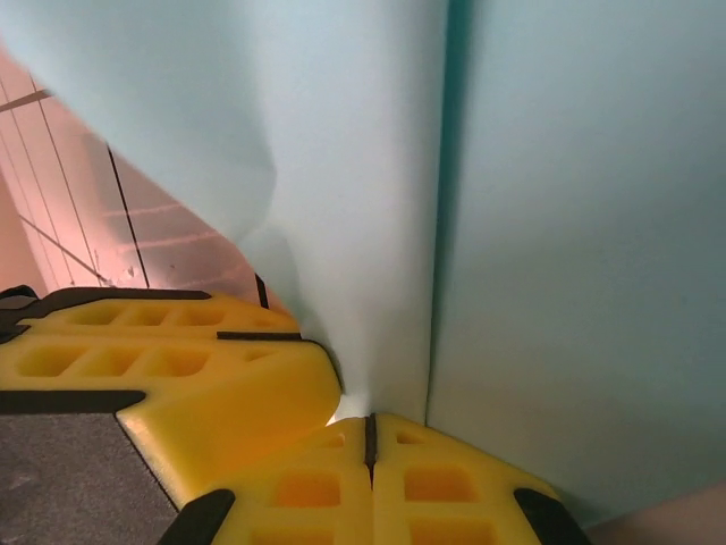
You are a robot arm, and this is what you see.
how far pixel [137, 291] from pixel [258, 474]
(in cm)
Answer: 6.9 centimeters
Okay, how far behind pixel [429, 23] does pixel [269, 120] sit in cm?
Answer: 2.4 centimeters
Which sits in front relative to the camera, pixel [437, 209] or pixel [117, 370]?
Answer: Pixel [437, 209]
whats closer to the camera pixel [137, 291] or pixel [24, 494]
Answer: Pixel [24, 494]
